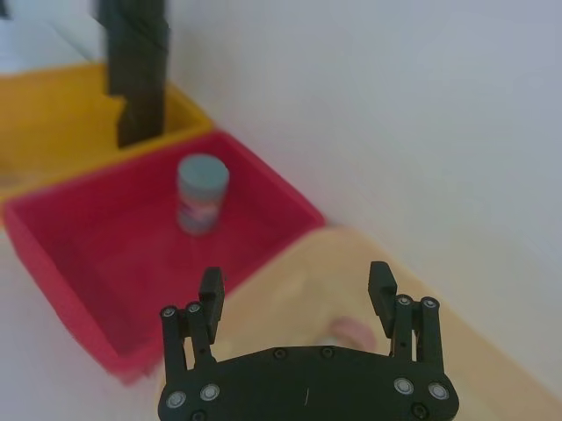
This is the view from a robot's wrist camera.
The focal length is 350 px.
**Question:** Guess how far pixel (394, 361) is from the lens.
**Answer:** 108 millimeters

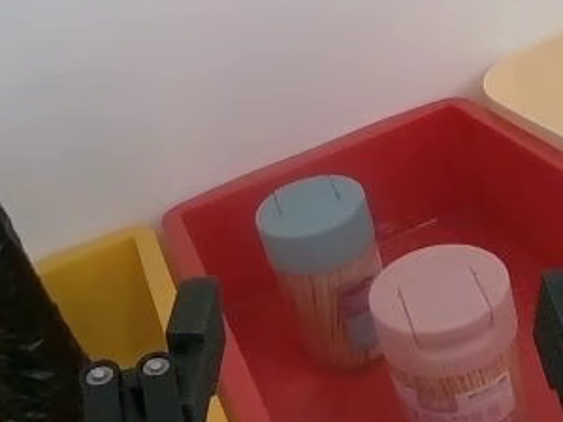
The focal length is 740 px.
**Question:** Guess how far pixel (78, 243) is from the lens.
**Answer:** 383 millimeters

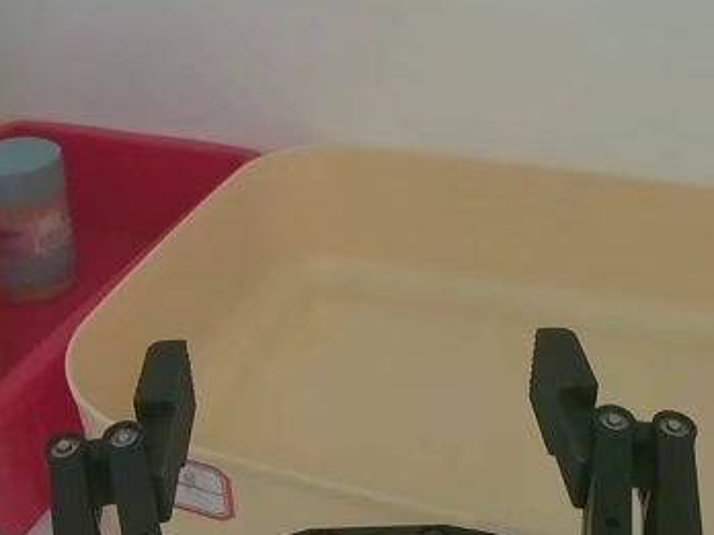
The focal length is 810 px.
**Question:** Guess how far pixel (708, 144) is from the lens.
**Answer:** 386 millimeters

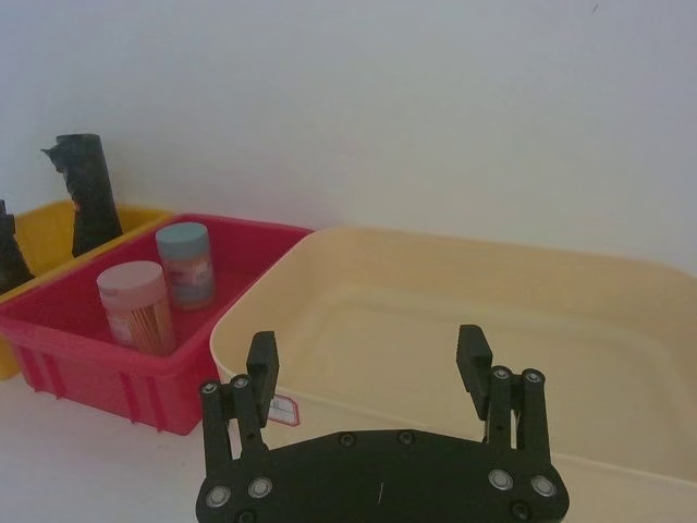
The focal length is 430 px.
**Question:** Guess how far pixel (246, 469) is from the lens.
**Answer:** 108 millimeters

